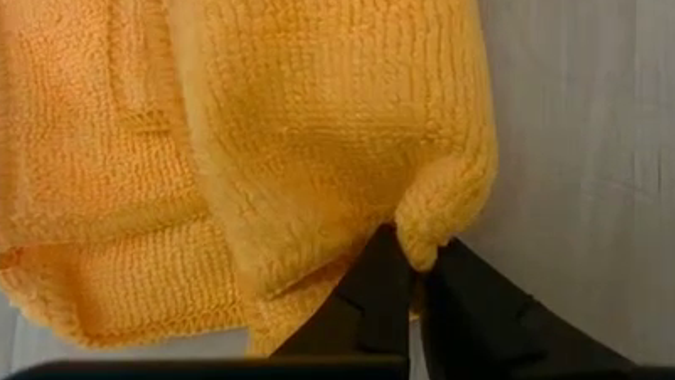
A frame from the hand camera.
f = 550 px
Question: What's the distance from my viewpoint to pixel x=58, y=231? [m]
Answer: 0.122 m

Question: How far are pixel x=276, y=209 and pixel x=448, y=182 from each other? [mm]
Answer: 31 mm

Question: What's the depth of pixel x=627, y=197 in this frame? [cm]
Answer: 9.3 cm

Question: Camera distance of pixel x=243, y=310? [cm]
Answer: 11.3 cm

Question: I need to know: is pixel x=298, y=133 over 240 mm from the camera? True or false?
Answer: false

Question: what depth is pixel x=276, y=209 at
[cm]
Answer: 10.1 cm

